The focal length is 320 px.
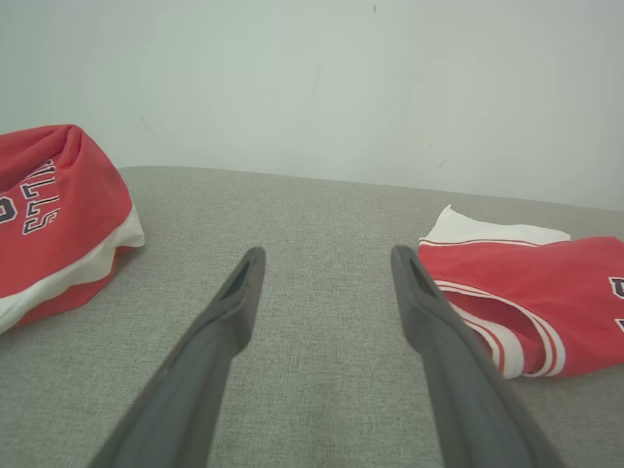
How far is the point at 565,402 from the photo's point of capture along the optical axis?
185 millimetres

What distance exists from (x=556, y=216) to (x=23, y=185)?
0.58 m

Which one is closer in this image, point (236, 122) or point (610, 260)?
point (610, 260)

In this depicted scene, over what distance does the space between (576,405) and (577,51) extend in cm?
62.2

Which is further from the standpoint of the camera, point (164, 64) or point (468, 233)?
point (164, 64)

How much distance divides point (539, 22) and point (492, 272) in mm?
532

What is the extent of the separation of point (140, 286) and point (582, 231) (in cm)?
50.3

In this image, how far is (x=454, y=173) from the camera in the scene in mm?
628

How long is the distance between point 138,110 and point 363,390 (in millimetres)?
621

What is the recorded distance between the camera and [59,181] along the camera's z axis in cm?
19.6

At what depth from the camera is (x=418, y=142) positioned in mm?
602

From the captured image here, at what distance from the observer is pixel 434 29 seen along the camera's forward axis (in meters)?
0.52

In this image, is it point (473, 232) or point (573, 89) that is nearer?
point (473, 232)

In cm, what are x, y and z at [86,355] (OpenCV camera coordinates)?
(-14.1, 7.6, 19.2)

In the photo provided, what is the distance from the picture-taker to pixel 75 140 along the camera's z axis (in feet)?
0.67

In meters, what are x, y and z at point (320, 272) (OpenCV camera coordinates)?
(0.007, 0.032, 0.263)

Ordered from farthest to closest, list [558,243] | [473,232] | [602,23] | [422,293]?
1. [602,23]
2. [473,232]
3. [558,243]
4. [422,293]

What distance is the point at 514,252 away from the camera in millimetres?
246

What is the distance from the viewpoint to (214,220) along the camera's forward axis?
0.33m

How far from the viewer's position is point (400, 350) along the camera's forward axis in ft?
0.68

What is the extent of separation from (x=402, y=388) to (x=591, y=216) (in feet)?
1.51

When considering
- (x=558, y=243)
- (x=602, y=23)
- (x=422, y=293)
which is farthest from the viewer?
(x=602, y=23)

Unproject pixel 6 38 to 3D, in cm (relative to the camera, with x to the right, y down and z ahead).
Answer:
(-52.7, -33.9, 53.1)
